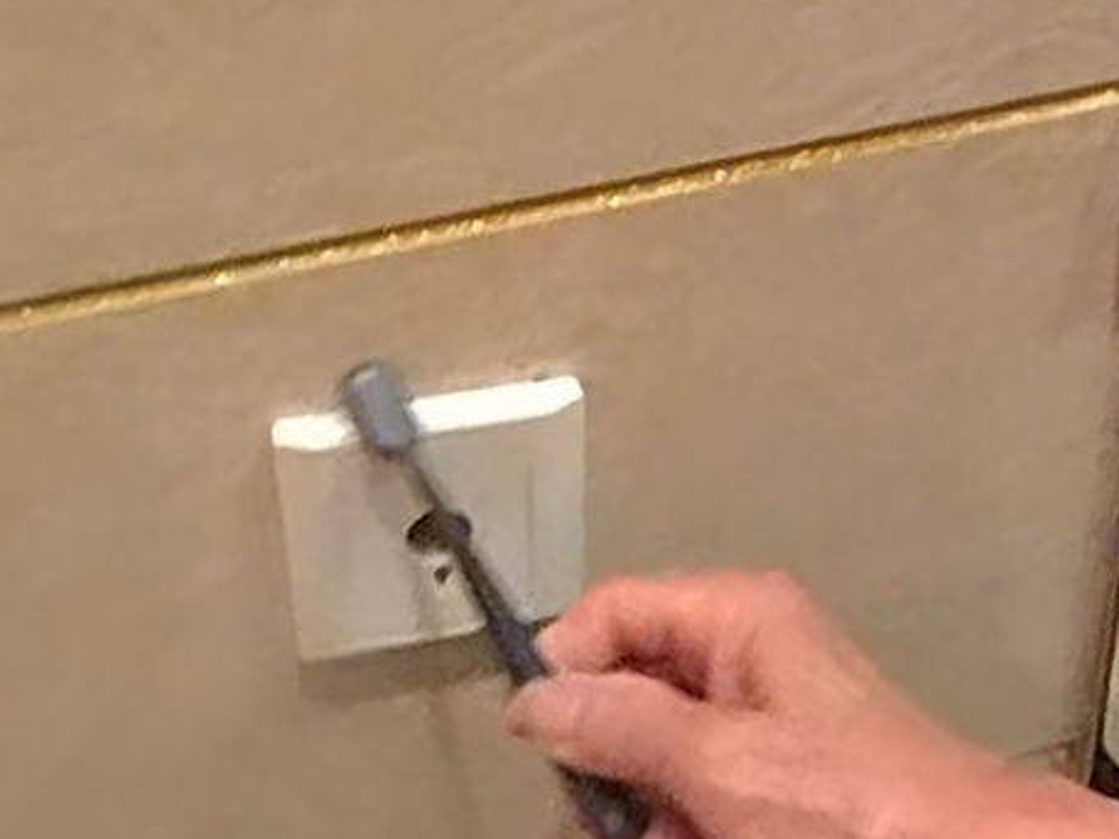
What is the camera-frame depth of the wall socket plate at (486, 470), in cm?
41.1
